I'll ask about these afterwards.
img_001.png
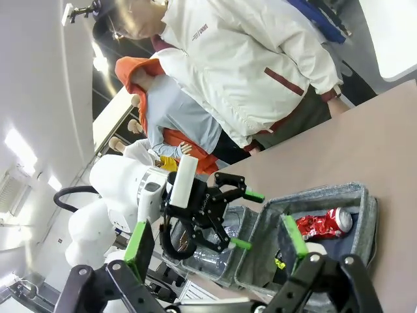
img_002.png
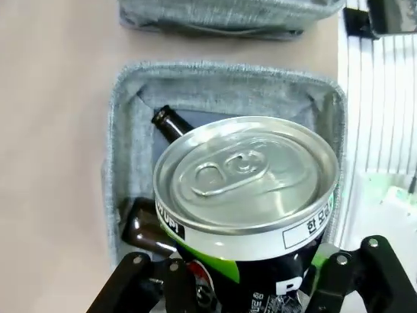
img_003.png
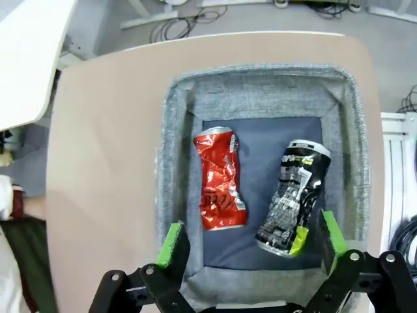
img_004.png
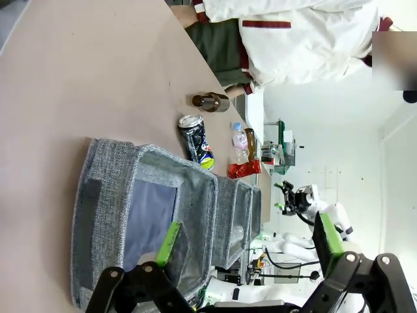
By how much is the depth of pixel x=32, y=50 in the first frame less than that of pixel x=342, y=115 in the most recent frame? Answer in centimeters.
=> 156.3 cm
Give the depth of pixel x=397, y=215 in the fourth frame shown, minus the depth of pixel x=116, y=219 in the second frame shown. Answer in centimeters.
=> 235.1 cm
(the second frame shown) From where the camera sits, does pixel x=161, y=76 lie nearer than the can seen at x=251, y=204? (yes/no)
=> No
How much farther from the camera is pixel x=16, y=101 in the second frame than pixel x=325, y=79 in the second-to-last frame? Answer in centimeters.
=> 5.4 cm
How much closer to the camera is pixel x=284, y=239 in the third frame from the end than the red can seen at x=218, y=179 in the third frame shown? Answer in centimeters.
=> 18.0 cm
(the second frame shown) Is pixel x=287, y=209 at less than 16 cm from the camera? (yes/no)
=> Yes
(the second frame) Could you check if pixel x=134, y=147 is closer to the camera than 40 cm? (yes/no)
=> Yes
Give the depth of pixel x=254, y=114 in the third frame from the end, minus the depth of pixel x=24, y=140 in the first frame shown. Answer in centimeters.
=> -184.4 cm
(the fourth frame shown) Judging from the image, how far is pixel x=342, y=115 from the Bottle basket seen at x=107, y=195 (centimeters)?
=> Approximately 363.6 cm
